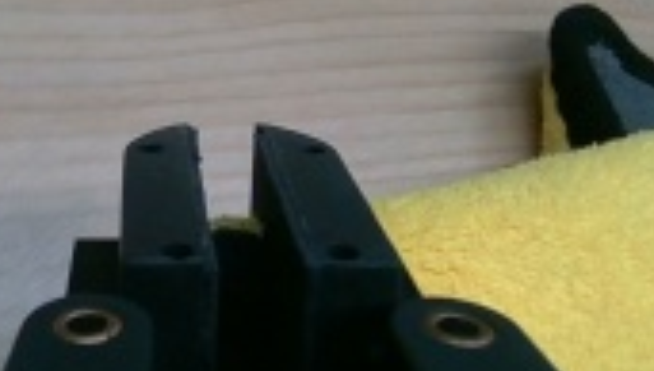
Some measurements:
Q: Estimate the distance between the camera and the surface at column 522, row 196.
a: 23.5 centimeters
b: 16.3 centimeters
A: b
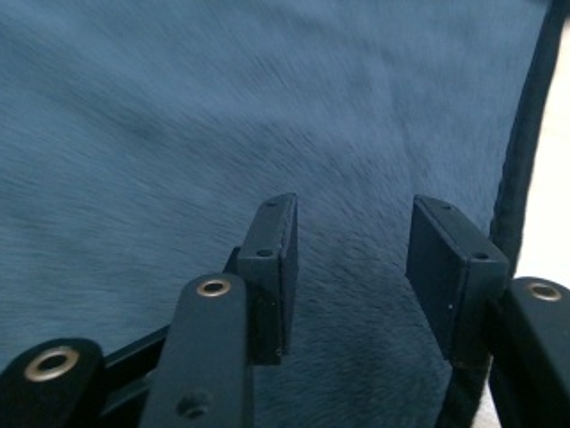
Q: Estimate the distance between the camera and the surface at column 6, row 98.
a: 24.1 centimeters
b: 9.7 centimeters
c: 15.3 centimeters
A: c
